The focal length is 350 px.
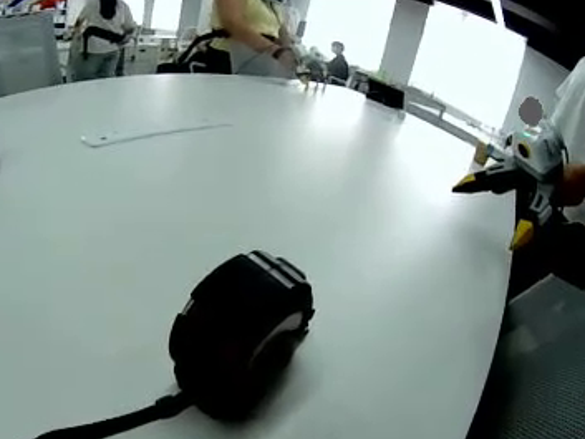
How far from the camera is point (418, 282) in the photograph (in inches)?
15.21

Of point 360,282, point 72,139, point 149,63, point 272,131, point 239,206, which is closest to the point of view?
point 360,282

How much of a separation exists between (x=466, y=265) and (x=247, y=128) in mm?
497

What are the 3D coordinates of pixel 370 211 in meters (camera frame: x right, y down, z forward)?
(0.116, -0.015, 0.515)

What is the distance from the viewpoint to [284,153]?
63.7 centimetres

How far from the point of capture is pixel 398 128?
4.342 ft

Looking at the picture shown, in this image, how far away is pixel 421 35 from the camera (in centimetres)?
509.9

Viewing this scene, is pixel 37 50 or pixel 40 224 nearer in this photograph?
pixel 40 224

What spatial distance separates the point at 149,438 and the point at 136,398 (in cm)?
2.8

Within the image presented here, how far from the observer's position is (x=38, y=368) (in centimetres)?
16.6

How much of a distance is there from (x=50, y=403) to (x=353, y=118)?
1.185 meters

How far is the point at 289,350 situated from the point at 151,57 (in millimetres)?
3700

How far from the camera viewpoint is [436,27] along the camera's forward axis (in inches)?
193.00

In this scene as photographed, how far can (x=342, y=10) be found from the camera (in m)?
5.655

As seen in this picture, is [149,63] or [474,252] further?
[149,63]

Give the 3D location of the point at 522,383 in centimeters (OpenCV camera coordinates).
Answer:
(25.5, 15.1, 28.5)

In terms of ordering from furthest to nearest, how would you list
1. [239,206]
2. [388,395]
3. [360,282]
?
[239,206], [360,282], [388,395]

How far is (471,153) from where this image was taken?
61.69 inches

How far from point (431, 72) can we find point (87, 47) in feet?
16.553

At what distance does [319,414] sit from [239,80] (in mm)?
1388

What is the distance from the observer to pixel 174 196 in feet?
1.319

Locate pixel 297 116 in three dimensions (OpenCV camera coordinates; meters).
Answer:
(0.021, -0.286, 0.948)

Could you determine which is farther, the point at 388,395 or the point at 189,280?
the point at 189,280
